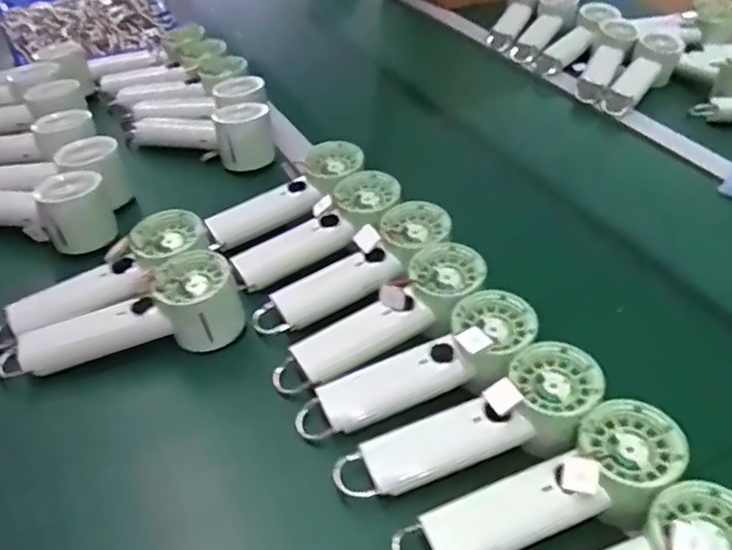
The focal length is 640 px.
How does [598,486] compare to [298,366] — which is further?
[298,366]

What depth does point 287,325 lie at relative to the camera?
55.6cm

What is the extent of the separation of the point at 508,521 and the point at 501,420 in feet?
0.225

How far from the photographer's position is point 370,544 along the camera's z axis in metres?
0.420

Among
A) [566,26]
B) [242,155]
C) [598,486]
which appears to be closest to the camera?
[598,486]

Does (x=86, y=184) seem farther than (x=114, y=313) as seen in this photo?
Yes

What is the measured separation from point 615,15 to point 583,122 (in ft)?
0.622

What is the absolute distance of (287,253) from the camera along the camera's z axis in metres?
0.613

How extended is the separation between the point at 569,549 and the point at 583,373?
122 mm

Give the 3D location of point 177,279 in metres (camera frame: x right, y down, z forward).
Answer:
(-0.160, 0.004, 0.538)

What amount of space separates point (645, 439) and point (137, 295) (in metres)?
0.409

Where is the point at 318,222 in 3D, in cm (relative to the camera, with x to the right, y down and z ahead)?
(-4.7, -5.1, 62.2)

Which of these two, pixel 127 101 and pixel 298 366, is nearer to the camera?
pixel 298 366

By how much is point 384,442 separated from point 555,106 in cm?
69.6

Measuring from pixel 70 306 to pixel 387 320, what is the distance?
0.901ft

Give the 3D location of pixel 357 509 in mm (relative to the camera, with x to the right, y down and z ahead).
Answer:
(-6, 161, 441)

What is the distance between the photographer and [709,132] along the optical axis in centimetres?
89.3

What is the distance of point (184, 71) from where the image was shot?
87.0cm

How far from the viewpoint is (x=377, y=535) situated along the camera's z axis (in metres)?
0.423

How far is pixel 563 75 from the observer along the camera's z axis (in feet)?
3.154

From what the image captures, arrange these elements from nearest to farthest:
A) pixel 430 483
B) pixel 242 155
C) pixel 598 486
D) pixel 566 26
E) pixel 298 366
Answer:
pixel 598 486, pixel 430 483, pixel 298 366, pixel 242 155, pixel 566 26

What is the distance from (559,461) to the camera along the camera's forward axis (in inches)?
16.88

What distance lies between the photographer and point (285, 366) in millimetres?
526
